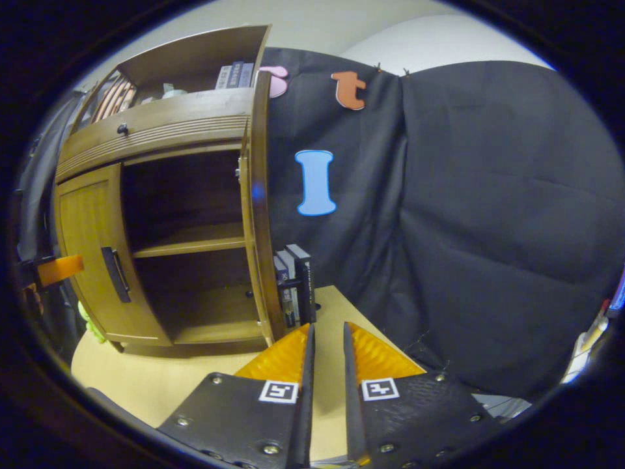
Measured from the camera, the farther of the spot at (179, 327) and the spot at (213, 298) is the spot at (213, 298).
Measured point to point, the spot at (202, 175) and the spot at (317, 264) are 64 cm apart.
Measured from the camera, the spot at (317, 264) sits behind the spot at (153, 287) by 29 cm.
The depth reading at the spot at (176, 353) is 45 cm.
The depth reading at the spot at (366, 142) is 89 cm.
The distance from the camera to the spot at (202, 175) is 61 cm.
